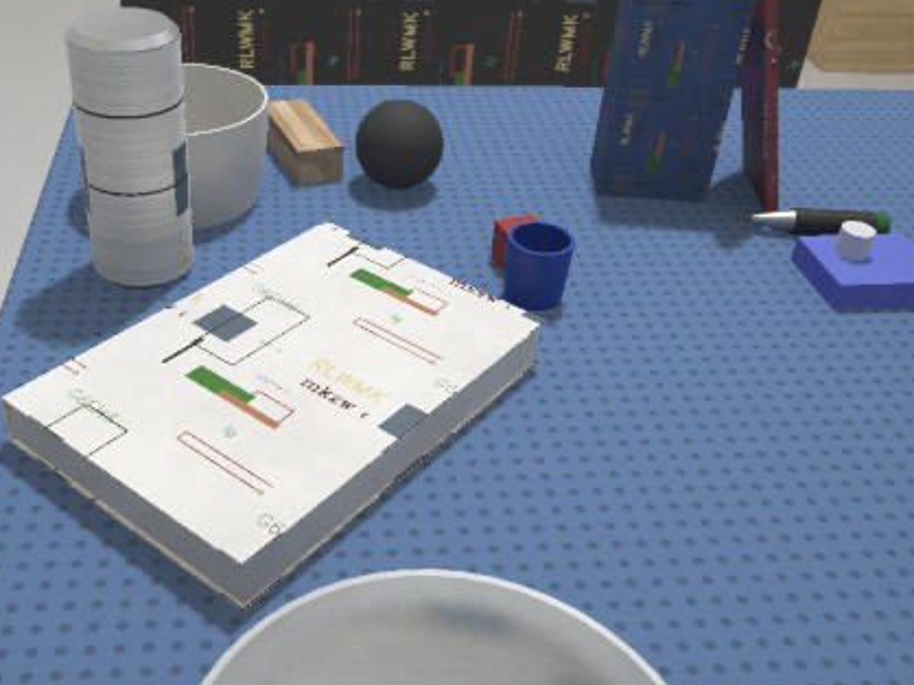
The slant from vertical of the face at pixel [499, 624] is 31 degrees.
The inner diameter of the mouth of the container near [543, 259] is 1.2 in.
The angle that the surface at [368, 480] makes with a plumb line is 1 degree.
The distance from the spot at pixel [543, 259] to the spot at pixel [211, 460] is 8.3 in.
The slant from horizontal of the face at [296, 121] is 0 degrees.
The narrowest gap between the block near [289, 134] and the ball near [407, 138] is 0.3 in.
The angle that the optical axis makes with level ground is 35 degrees.
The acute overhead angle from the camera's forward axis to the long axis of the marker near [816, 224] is 84 degrees.
